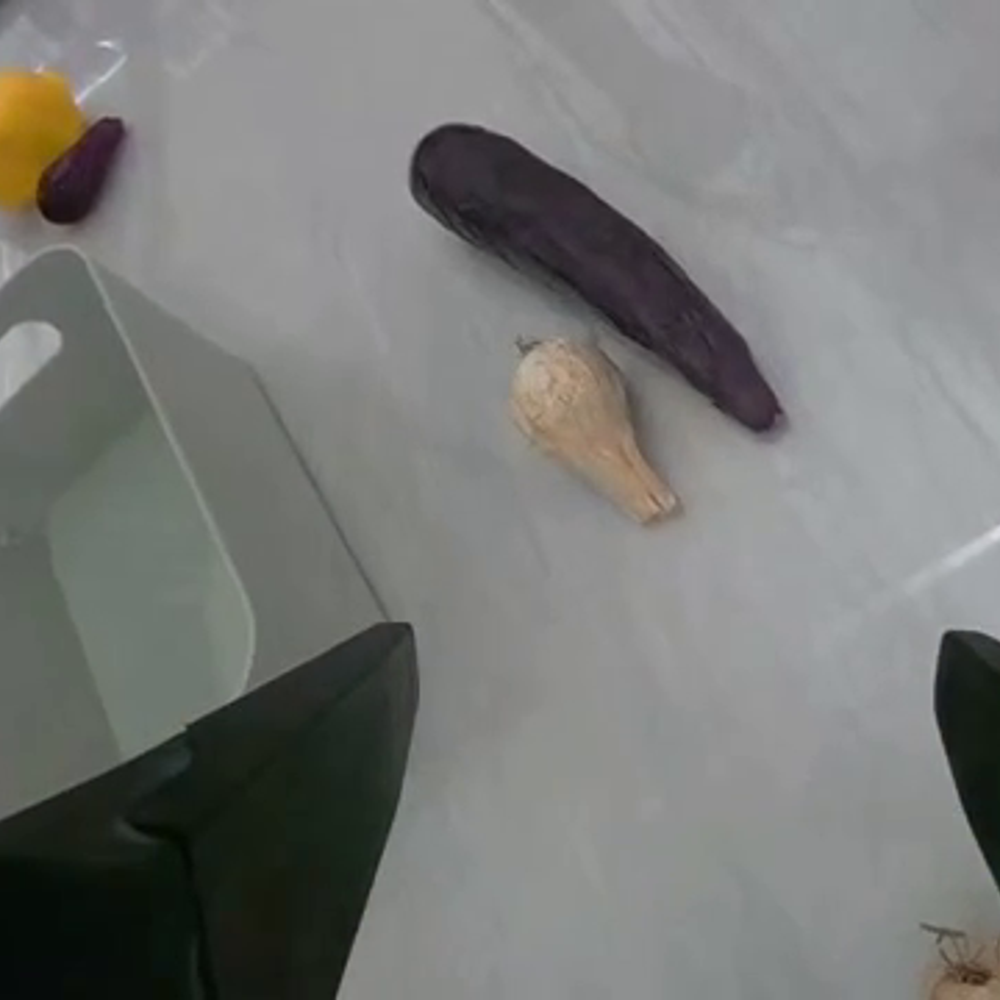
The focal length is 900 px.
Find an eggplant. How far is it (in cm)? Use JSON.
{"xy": [490, 190], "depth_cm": 30.1}
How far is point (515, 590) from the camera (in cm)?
30.6
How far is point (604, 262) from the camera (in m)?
0.287
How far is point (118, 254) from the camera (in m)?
0.433
